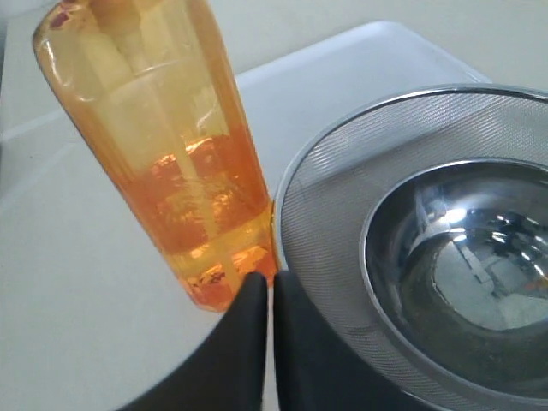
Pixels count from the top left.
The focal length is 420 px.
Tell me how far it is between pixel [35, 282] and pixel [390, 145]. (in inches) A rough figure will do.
12 in
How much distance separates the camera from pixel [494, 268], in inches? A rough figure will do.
10 in
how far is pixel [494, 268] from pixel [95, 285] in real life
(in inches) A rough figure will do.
11 in
